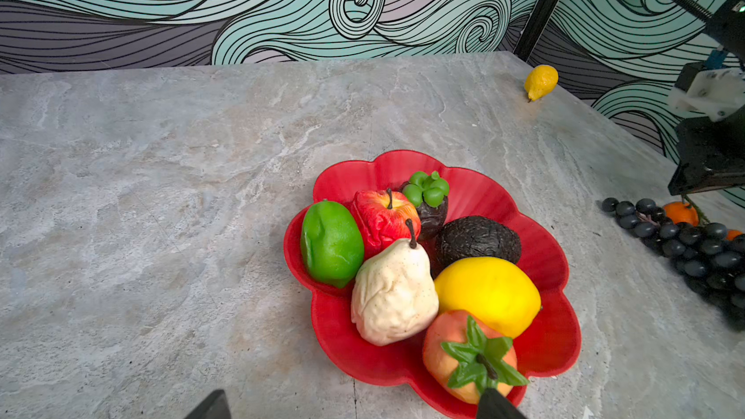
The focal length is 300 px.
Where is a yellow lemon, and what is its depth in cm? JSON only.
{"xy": [482, 285], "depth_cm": 23.4}
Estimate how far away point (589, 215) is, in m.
0.40
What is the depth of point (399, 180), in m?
0.34
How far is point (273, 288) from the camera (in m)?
0.28
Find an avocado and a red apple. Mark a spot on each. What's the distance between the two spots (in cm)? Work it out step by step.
Avocado: pixel (470, 235), depth ~ 27.7 cm
Red apple: pixel (381, 209), depth ~ 25.3 cm
Gap in the image plane ~ 8.7 cm
Depth gap = 27.7 - 25.3 = 2.4 cm
Total distance = sqrt(gap in the image plane**2 + depth gap**2) = sqrt(8.7**2 + 2.4**2) = 9.0 cm
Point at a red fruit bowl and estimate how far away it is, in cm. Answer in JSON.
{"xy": [547, 346], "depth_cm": 23.2}
